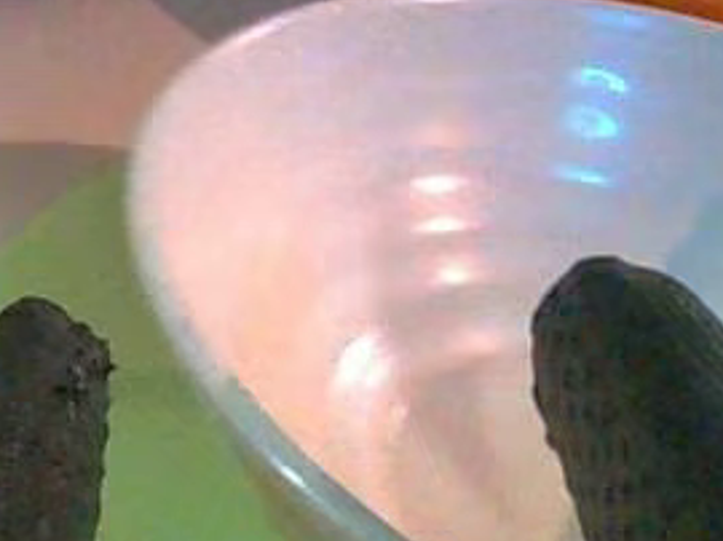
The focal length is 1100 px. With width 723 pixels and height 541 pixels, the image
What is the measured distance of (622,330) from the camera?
0.300 feet

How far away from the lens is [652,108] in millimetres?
198

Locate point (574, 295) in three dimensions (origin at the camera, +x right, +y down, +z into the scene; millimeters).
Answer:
(19, 2, 100)

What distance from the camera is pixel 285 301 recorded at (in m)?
0.167

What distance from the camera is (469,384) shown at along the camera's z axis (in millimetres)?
188

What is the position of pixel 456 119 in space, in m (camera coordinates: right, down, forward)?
(0.016, -0.026, 0.191)

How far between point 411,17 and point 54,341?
4.36 inches

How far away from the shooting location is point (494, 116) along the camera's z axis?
19.3cm

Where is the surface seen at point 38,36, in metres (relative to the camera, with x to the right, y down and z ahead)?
(-0.104, -0.075, 0.339)

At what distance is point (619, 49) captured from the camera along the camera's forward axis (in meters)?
0.195

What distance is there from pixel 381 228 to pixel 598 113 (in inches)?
1.80

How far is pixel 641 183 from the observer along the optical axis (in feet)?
0.656

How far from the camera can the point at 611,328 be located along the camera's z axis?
93mm

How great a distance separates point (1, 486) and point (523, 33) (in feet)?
0.470

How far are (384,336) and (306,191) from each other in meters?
0.029

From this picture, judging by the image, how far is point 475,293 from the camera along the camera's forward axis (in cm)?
19.2
